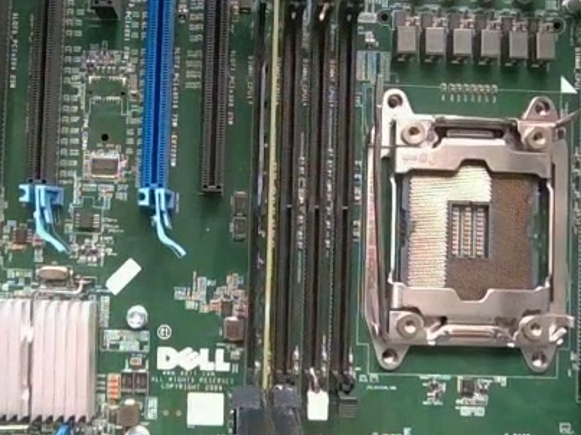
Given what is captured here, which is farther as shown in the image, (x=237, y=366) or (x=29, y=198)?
(x=237, y=366)

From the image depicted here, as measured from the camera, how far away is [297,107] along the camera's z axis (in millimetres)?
211

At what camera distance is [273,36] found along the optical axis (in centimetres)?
19.8

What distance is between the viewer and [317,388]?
20.1cm

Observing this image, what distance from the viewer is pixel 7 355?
0.187m

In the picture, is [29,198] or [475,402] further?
[475,402]

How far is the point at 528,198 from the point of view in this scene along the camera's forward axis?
8.71 inches

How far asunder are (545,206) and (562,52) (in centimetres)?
6.0

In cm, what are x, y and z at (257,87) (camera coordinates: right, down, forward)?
(-1.3, -4.8, 21.1)

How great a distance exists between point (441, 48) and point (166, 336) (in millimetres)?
146

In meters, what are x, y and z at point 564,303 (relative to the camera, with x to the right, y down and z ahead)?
(0.101, 0.032, 0.222)

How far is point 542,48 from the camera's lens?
221 mm

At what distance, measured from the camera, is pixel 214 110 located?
0.205 metres

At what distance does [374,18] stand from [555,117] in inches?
3.08

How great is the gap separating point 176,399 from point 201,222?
0.215 feet

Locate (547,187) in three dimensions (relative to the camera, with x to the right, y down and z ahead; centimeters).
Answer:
(9.5, -1.1, 22.2)

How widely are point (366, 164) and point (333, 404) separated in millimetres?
87

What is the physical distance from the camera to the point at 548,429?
221mm

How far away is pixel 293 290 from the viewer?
20.8cm

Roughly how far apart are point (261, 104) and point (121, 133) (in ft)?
0.173
